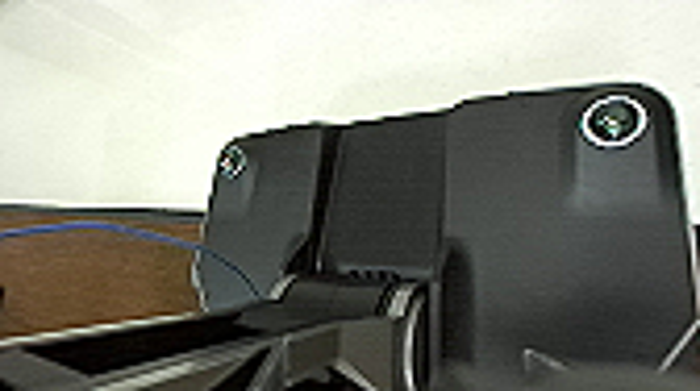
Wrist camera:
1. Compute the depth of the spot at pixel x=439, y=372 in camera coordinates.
Somewhere near 0.403 meters.
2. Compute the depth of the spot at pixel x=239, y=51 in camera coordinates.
Somewhere near 1.092 meters.
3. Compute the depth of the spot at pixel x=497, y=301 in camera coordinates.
Somewhere near 0.404 meters.
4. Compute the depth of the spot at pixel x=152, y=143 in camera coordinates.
Somewhere near 1.221 meters.
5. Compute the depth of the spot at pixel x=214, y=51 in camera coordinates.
Somewhere near 1.145 meters.
